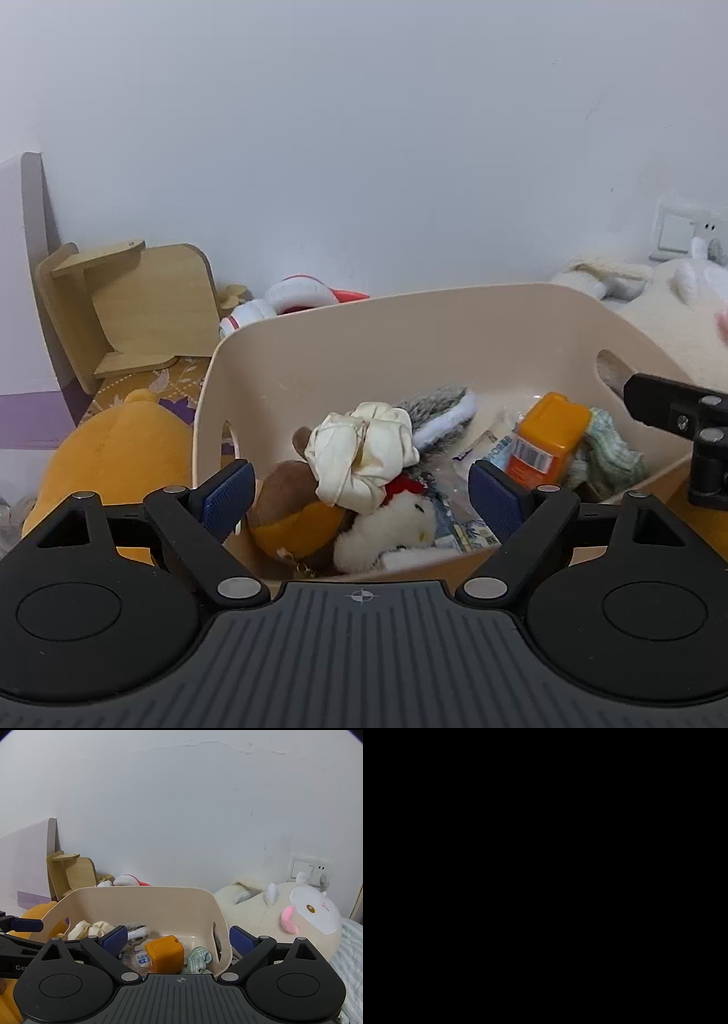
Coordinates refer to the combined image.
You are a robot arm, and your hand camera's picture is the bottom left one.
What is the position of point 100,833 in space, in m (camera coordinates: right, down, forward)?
(-0.250, -0.172, 0.471)

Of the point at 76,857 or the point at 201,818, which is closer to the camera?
the point at 201,818

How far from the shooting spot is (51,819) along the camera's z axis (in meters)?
0.443

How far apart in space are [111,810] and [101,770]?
14.1 cm

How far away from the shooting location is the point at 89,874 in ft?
1.508

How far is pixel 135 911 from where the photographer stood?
13.61 inches

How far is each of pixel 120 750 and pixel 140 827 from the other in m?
0.256

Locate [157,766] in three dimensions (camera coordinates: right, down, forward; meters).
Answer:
(-0.060, -0.323, 0.359)

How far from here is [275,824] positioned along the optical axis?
375 mm

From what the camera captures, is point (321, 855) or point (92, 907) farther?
point (321, 855)

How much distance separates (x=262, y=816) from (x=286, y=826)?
7.6 cm

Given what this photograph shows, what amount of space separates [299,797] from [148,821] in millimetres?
423

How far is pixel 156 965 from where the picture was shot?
0.736 feet

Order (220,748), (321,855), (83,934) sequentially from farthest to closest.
1. (321,855)
2. (220,748)
3. (83,934)

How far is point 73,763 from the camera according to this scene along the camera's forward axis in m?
0.367

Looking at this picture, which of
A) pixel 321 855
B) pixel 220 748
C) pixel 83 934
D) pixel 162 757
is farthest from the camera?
pixel 321 855

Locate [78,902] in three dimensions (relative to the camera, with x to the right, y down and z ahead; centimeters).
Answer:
(-22.0, 3.1, 32.0)

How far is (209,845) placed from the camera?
435mm

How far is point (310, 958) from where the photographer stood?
0.065m

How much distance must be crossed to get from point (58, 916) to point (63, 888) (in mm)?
333

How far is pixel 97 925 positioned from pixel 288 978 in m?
0.277

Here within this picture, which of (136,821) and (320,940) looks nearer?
(320,940)

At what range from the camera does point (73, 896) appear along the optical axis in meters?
0.307
